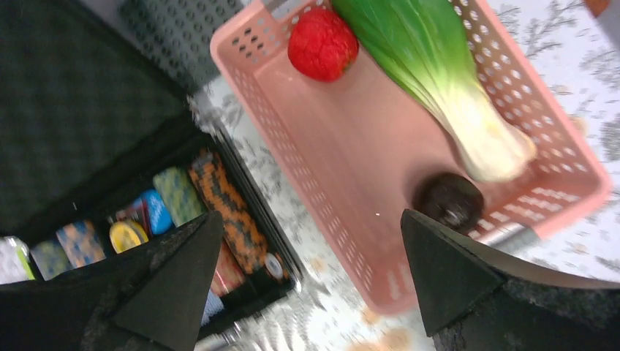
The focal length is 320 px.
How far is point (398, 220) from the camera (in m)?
0.340
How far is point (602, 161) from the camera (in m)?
0.307
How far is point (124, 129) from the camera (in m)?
0.331
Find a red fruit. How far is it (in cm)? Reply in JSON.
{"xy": [324, 45], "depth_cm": 29.2}
